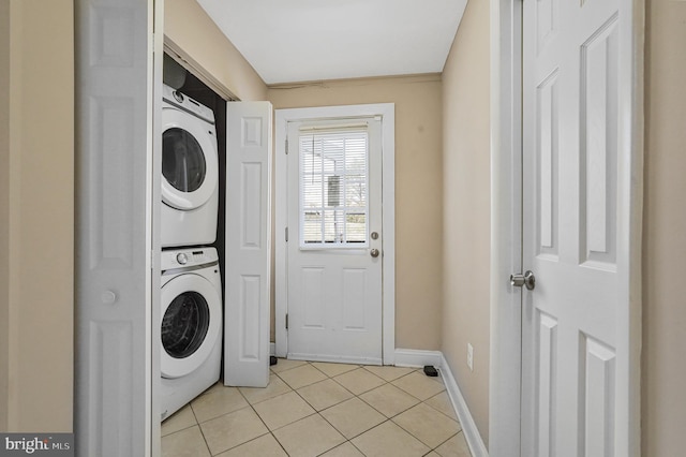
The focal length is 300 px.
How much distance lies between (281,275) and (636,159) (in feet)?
7.92

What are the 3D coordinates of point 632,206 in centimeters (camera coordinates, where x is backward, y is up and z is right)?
(-53, 4, 52)

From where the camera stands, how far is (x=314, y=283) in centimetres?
262

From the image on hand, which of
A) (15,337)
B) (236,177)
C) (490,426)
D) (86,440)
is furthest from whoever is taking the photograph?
(236,177)

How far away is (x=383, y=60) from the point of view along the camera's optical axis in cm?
230

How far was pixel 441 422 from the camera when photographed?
5.67ft

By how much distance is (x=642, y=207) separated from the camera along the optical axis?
0.53m

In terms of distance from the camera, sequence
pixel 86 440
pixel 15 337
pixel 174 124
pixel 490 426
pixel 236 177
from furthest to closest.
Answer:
pixel 236 177, pixel 174 124, pixel 490 426, pixel 86 440, pixel 15 337

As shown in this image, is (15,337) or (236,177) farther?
(236,177)

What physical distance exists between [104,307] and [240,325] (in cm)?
119

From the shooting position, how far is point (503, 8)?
3.85 feet

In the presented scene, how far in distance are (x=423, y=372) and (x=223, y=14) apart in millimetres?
2852

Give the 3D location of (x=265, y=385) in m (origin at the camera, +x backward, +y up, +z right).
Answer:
(-2.11, -1.11, -0.55)

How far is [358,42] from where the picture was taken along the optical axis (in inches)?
82.0

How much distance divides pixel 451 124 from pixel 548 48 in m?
1.12

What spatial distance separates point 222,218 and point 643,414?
7.56 feet

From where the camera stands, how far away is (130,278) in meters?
1.01

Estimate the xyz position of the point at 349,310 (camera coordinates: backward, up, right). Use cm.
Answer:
(-256, -71, 6)

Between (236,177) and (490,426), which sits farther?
(236,177)

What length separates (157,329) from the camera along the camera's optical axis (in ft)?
3.56

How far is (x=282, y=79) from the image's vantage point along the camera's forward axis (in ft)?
8.56

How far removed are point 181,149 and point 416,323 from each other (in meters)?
2.17

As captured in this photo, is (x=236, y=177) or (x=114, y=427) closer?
(x=114, y=427)
